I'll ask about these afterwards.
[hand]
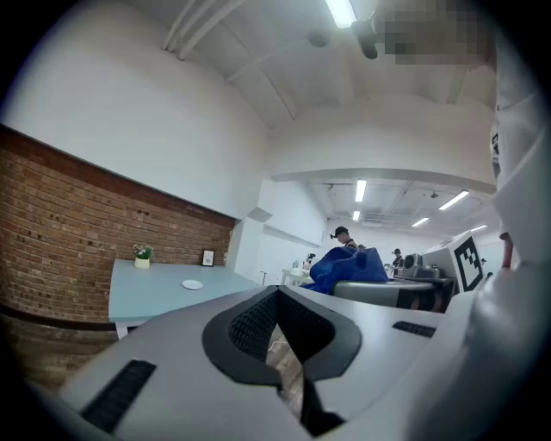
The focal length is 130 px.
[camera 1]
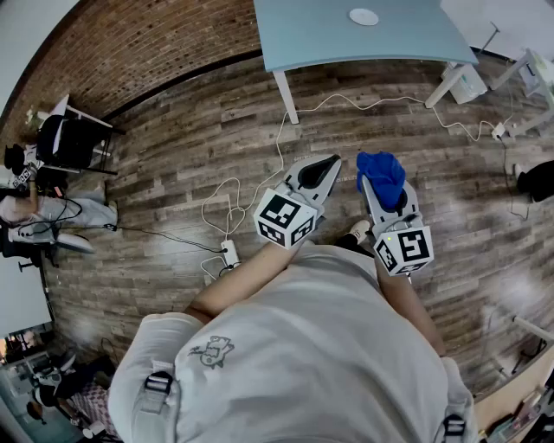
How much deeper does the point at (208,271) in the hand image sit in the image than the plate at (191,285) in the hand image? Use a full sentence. Behind the plate at (191,285) in the hand image, at a greater camera distance, sits the point at (208,271) in the hand image, by 0.43 meters.
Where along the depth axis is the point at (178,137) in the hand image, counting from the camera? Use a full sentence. Seen from the camera, the point at (178,137) in the hand image lies at a depth of 0.91 meters.
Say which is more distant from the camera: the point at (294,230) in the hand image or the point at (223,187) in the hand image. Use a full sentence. For the point at (294,230) in the hand image versus the point at (223,187) in the hand image, the deeper object is the point at (294,230) in the hand image.
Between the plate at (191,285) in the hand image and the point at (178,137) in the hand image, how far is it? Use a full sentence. The Euclidean distance from the point at (178,137) in the hand image to the plate at (191,285) in the hand image measures 1.29 meters.
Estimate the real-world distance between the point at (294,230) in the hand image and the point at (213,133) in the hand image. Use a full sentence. Measured in 3D, the distance from the point at (294,230) in the hand image to the point at (213,133) in the hand image is 2.47 meters.
